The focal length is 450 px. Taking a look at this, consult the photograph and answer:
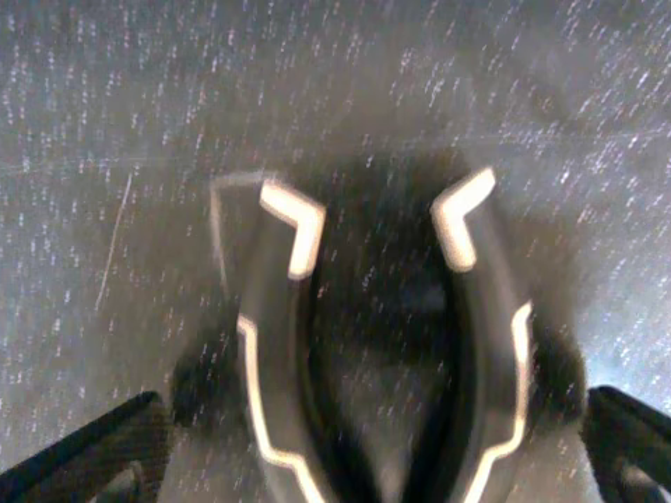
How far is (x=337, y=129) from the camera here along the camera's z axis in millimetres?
93

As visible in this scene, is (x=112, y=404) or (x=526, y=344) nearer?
(x=526, y=344)

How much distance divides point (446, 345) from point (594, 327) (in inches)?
1.28

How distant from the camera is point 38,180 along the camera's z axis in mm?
98

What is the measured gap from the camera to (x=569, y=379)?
96mm

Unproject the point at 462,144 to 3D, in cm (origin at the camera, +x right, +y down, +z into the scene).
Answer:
(2.6, -2.2, 9.2)

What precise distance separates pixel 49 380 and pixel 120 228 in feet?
0.13

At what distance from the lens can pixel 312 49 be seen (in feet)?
0.30

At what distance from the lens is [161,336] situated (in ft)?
0.33

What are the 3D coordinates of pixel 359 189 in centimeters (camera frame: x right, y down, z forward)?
(0.5, -1.3, 9.4)

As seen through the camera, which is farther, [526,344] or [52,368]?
[52,368]

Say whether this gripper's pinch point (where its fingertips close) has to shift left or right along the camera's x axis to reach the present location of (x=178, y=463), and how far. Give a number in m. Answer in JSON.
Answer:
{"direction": "left", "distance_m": 0.032}

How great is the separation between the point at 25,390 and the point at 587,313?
12.5cm

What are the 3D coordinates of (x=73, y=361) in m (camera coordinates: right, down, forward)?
(-0.057, 0.024, 0.103)

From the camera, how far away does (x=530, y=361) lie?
96 millimetres

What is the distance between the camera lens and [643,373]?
0.311ft

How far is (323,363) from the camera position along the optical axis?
9.9 cm

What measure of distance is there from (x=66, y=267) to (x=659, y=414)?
118mm

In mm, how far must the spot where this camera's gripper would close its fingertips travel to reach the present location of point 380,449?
10

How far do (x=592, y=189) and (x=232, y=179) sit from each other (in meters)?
0.07

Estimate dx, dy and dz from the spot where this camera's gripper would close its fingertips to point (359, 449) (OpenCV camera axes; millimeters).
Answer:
(-1, 8, 5)

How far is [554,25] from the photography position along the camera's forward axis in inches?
3.45

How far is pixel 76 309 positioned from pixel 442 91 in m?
0.09
